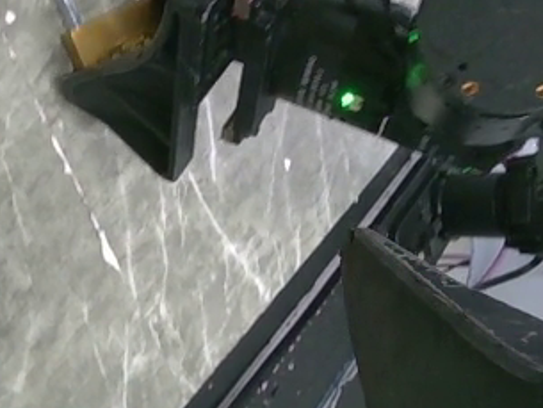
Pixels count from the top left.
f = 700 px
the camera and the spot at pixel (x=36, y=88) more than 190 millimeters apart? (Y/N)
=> Y
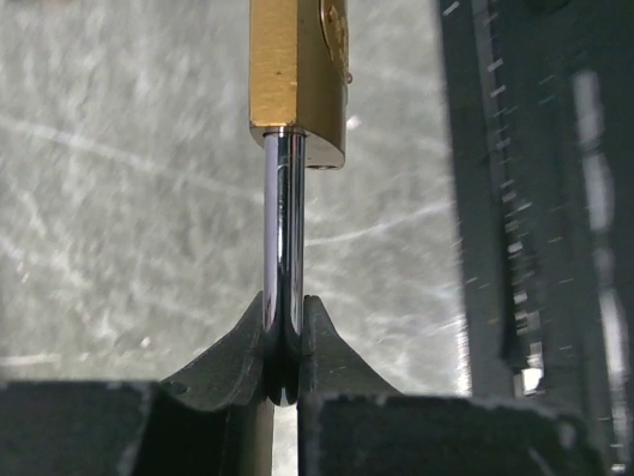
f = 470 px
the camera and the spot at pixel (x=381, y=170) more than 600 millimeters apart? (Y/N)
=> N
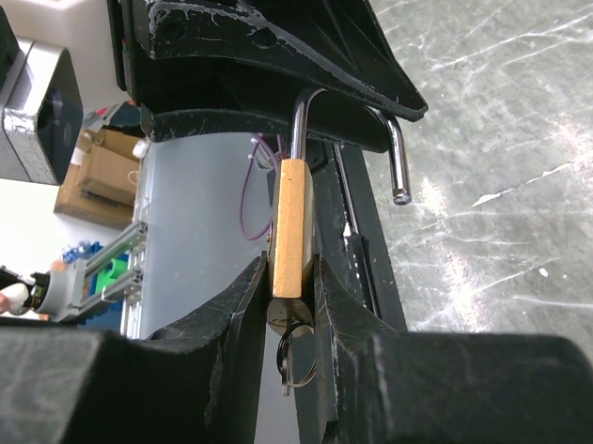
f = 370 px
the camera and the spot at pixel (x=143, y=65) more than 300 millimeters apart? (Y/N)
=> N
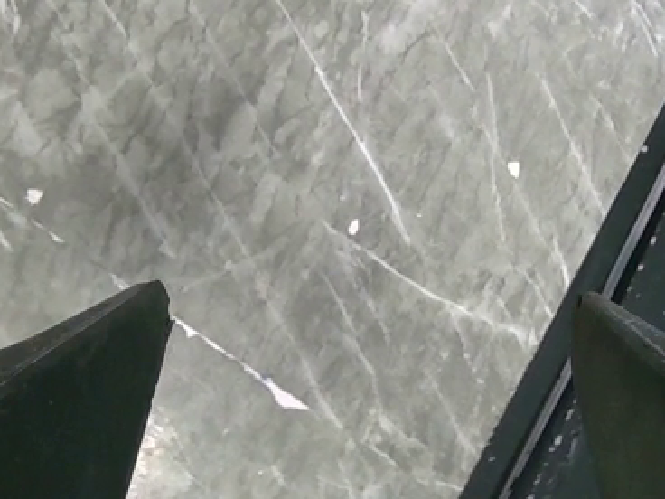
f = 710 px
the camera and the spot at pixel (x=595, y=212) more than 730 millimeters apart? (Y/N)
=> N
